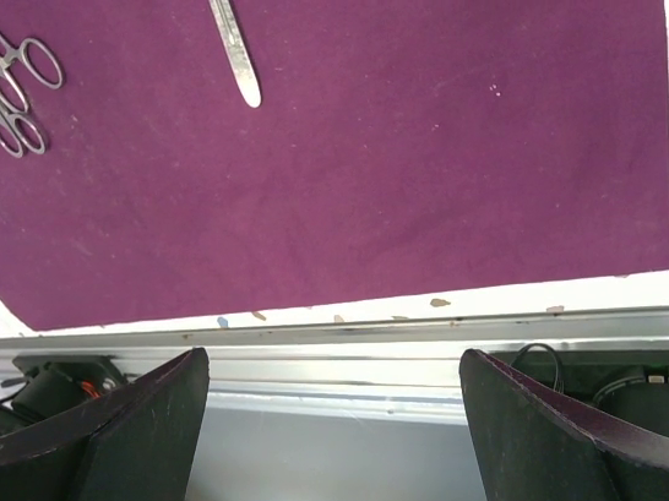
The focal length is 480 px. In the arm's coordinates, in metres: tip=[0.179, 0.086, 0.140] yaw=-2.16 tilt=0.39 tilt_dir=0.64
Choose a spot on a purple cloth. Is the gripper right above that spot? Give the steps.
Purple cloth: pixel (435, 146)
Where the gripper would land: (431, 168)
Gap right in the picture ≈ 0.000 m
Gap up in the picture ≈ 0.012 m
Picture right, in the arm's axes = (cos(yaw), sin(yaw)) = (cos(-2.16), sin(-2.16)) = (-0.556, -0.831)
Picture up, in the arm's axes = (-sin(yaw), cos(yaw)) = (0.831, -0.556)
Move = gap right × picture right + gap up × picture up = 0.000 × (-0.556, -0.831) + 0.012 × (0.831, -0.556) = (0.010, -0.007) m
Goal = tip + move = (0.179, 0.086) + (0.010, -0.007) = (0.189, 0.079) m
Distance to move = √(0.010² + (-0.007)²) = 0.012 m
Lined up (within 0.02 m)? 0.012 < 0.02, so yes
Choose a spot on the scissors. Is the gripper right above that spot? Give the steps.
Scissors: pixel (14, 54)
Where the gripper would land: (431, 168)
Gap right in the picture ≈ -0.255 m
Gap up in the picture ≈ 0.030 m
Picture right, in the arm's axes = (cos(yaw), sin(yaw)) = (cos(-2.16), sin(-2.16)) = (-0.556, -0.831)
Picture up, in the arm's axes = (-sin(yaw), cos(yaw)) = (0.831, -0.556)
Move = gap right × picture right + gap up × picture up = -0.255 × (-0.556, -0.831) + 0.030 × (0.831, -0.556) = (0.167, 0.195) m
Goal = tip + move = (0.179, 0.086) + (0.167, 0.195) = (0.346, 0.281) m
Distance to move = √(0.167² + 0.195²) = 0.257 m
Lined up (within 0.02 m)? 0.257 ≥ 0.02, so no
